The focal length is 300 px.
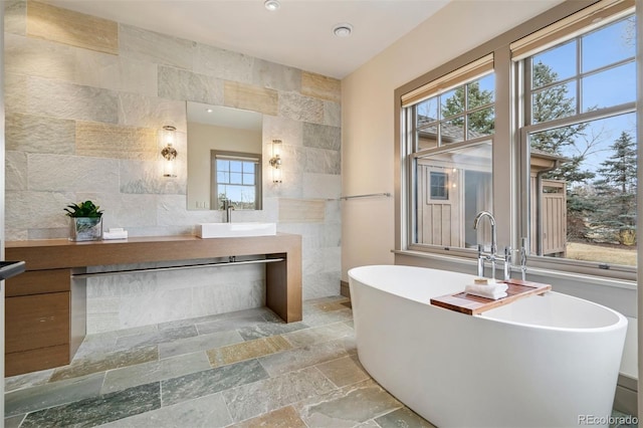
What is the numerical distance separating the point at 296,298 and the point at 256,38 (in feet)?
8.75

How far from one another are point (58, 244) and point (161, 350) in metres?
1.09

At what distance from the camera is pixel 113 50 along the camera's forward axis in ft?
9.14

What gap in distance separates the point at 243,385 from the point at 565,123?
2677mm

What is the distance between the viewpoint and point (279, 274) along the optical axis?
10.3 ft

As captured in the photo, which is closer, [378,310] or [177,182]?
[378,310]

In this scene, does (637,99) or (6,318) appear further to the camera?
(6,318)

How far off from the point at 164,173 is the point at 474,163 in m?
2.90

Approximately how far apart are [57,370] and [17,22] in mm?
2764

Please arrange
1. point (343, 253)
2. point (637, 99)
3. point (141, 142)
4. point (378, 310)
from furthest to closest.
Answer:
point (343, 253), point (141, 142), point (378, 310), point (637, 99)

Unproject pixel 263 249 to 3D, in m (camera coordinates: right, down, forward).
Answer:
(-0.55, 0.34, 2.88)

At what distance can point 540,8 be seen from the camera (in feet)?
6.54

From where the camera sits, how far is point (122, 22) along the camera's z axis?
9.21 feet

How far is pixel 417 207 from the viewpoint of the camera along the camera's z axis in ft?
10.2

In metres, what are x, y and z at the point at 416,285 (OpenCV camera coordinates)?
(0.80, 0.61, 2.54)

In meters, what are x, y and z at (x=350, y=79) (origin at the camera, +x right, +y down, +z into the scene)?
(0.37, -1.71, 3.84)

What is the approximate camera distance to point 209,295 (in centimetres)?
321

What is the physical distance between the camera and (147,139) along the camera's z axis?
292cm

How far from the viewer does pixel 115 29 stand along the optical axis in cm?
279

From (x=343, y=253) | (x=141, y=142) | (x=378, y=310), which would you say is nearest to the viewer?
(x=378, y=310)

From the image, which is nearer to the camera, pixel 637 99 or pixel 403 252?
pixel 637 99

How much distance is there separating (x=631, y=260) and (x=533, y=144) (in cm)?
92

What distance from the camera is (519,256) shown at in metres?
2.17
